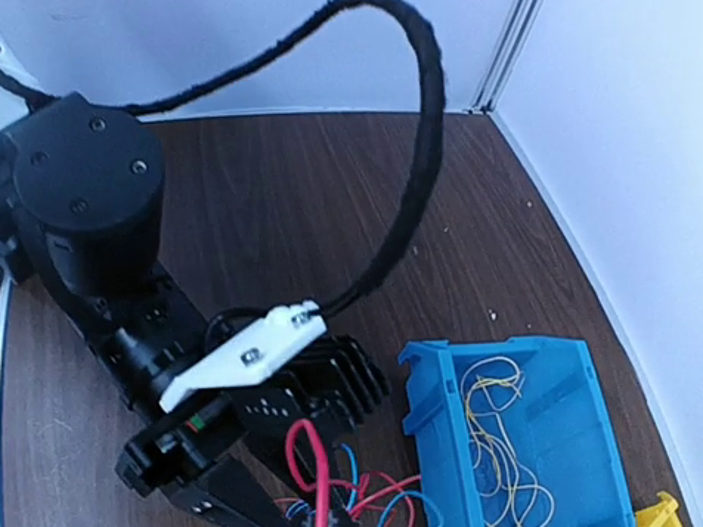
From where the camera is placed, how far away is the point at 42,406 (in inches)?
15.24

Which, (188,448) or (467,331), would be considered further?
(467,331)

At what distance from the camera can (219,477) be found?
188 mm

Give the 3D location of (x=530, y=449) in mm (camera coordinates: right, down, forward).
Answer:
(184, 187, 464)

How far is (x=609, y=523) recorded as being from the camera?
34.5 centimetres

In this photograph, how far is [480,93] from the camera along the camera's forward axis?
83.6 centimetres

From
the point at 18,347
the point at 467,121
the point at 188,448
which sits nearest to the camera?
the point at 188,448

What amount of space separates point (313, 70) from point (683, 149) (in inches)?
20.23

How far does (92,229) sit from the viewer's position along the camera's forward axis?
150 mm

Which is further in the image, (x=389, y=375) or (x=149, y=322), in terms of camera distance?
(x=389, y=375)

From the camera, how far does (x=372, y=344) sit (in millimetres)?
505

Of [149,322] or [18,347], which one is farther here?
[18,347]

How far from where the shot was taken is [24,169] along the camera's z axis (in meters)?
0.149

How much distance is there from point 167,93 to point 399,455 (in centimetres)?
57.5

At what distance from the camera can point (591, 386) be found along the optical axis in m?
0.398

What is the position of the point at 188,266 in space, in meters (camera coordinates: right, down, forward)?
(-0.173, 0.003, 0.512)

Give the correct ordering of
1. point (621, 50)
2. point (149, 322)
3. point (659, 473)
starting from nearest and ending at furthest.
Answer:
1. point (149, 322)
2. point (659, 473)
3. point (621, 50)

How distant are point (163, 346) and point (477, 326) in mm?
404

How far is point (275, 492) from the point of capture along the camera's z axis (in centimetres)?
39.8

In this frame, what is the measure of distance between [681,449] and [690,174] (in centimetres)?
33.5

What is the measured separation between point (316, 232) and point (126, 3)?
38.5cm

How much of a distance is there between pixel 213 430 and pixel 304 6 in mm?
596

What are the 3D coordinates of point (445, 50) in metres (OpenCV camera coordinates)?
(0.154, -0.339, 0.748)
